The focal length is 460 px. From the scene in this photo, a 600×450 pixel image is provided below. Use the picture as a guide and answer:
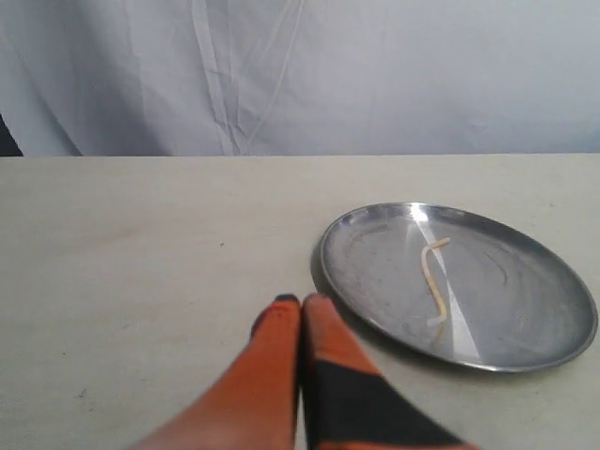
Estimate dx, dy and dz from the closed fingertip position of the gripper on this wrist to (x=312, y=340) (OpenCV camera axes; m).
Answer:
(0.001, -0.005, -0.028)

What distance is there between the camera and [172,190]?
566 millimetres

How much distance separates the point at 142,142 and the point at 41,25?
21.4cm

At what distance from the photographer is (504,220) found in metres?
0.59

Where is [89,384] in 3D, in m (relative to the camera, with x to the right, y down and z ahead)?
(-0.143, 0.123, 0.318)

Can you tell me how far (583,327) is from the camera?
0.41m

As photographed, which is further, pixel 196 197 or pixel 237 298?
pixel 196 197

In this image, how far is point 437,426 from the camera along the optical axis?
0.07m

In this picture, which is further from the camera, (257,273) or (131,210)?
(131,210)

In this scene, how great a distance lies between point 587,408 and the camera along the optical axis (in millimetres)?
343

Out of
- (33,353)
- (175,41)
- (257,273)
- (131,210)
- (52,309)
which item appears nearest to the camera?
(33,353)

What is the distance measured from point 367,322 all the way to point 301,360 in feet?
0.99

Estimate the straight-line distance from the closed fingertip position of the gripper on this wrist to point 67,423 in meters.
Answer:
0.25

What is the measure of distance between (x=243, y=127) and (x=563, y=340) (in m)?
0.57

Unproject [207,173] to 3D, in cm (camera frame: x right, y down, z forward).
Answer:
(-12.2, -4.1, 61.8)

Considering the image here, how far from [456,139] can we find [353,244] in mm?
500

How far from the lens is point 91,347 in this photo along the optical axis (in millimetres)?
345

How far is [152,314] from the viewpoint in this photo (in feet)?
1.25

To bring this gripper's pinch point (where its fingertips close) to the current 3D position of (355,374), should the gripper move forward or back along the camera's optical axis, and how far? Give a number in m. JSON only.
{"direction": "back", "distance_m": 0.040}

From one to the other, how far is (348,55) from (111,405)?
0.63 m

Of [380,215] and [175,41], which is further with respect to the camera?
[175,41]

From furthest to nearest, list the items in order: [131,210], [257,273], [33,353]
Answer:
[131,210], [257,273], [33,353]

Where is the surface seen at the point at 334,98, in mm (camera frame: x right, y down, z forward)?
(61, -183, 802)

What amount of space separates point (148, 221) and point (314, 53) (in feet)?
1.35

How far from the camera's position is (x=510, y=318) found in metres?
0.42

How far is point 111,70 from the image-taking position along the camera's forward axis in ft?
2.32

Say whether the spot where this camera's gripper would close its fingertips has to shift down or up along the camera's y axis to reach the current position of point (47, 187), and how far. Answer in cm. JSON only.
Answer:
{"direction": "up", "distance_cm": 5.2}
